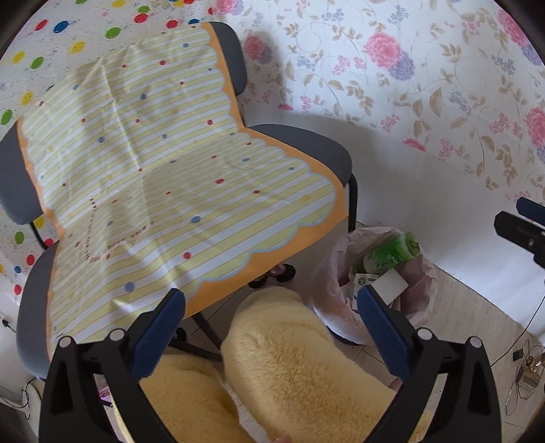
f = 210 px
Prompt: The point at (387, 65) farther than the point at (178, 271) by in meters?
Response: 0.158

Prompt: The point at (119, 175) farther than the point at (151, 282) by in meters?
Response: 0.172

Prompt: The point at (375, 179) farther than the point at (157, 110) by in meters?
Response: 0.270

